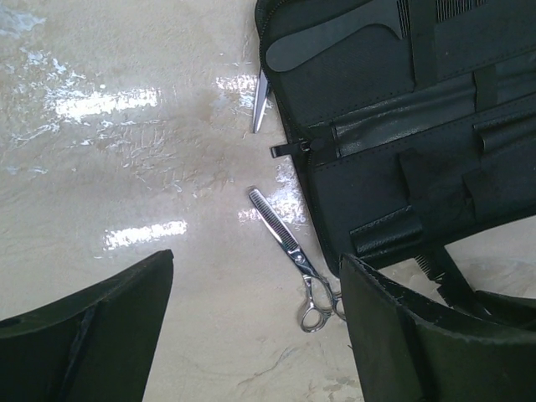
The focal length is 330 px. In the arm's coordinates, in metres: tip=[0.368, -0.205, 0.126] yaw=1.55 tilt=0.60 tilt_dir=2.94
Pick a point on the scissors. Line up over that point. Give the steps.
Scissors: at (272, 221)
Spot straight below the gripper: (243, 199)
Gap right in the image ≈ 0.022 m
Gap up in the image ≈ -0.019 m
Image right, in the arm's axes = (cos(yaw), sin(yaw)) = (cos(1.55), sin(1.55)) = (0.021, 1.000)
Image up, in the arm's axes = (-sin(yaw), cos(yaw)) = (-1.000, 0.021)
Move = gap right × image right + gap up × image up = 0.022 × (0.021, 1.000) + (-0.019) × (-1.000, 0.021) = (0.019, 0.022) m
Goal = tip + move = (0.368, -0.205) + (0.019, 0.022) = (0.387, -0.183) m
Distance to move = √(0.019² + 0.022²) = 0.029 m
Lined up before moving (within 0.02 m)? 0.029 ≥ 0.02, so no
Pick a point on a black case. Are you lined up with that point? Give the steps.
Black case: at (410, 129)
Spot straight below the gripper: (243, 199)
Gap right in the image ≈ 0.127 m
Gap up in the image ≈ 0.055 m
Image right, in the arm's axes = (cos(yaw), sin(yaw)) = (cos(1.55), sin(1.55)) = (0.021, 1.000)
Image up, in the arm's axes = (-sin(yaw), cos(yaw)) = (-1.000, 0.021)
Move = gap right × image right + gap up × image up = 0.127 × (0.021, 1.000) + 0.055 × (-1.000, 0.021) = (-0.052, 0.128) m
Goal = tip + move = (0.368, -0.205) + (-0.052, 0.128) = (0.316, -0.077) m
Distance to move = √((-0.052)² + 0.128²) = 0.138 m
Lined up (within 0.02 m)? 0.138 ≥ 0.02, so no
